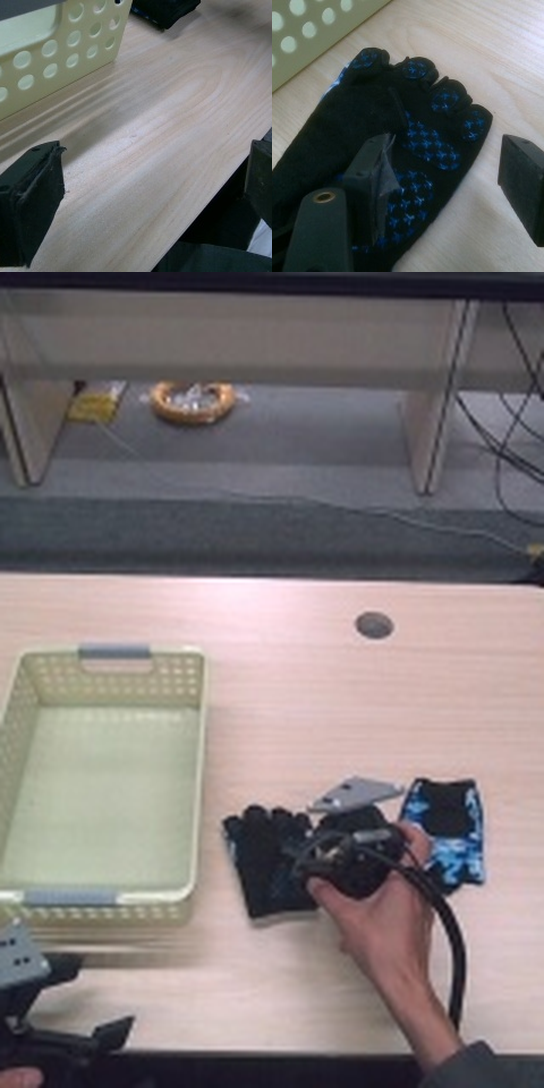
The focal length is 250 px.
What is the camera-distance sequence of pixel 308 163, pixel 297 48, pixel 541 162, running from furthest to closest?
pixel 297 48 → pixel 308 163 → pixel 541 162

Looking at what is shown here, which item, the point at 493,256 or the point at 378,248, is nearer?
the point at 378,248

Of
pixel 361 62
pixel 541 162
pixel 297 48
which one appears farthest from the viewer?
pixel 297 48

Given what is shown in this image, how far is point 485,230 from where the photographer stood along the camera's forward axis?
0.115m

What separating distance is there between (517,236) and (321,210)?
94 millimetres

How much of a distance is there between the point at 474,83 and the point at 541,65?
0.048 metres

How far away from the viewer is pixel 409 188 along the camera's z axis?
9.5cm

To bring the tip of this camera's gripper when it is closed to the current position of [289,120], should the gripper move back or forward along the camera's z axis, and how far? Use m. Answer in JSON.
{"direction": "forward", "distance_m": 0.036}

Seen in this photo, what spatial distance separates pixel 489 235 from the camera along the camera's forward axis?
114 millimetres

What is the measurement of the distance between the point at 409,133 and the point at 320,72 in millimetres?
89

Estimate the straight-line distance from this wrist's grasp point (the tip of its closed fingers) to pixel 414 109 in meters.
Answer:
0.023

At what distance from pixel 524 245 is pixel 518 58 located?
11.5 cm

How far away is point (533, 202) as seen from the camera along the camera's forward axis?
71 mm

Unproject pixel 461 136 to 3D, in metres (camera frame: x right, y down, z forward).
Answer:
(0.023, 0.000, 0.104)

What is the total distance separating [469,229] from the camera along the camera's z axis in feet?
0.380

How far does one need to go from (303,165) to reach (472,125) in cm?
7.0

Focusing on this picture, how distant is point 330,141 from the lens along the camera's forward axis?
9.7cm

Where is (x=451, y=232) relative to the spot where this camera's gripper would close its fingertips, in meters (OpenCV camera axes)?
(0.005, 0.039, 0.004)

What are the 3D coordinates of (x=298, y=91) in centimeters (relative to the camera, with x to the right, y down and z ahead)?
(-6.7, -2.8, 15.7)

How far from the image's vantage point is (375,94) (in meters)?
0.110

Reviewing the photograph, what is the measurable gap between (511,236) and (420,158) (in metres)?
0.060

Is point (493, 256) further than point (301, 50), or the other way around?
point (301, 50)

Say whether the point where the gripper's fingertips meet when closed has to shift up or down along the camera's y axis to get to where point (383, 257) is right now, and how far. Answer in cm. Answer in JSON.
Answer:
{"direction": "down", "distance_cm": 3.7}

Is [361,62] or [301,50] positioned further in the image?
[301,50]

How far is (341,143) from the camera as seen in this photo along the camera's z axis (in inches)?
3.78

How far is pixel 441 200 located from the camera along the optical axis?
0.331 ft

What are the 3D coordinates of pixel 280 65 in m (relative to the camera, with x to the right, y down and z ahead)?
(-0.073, -0.041, 0.146)
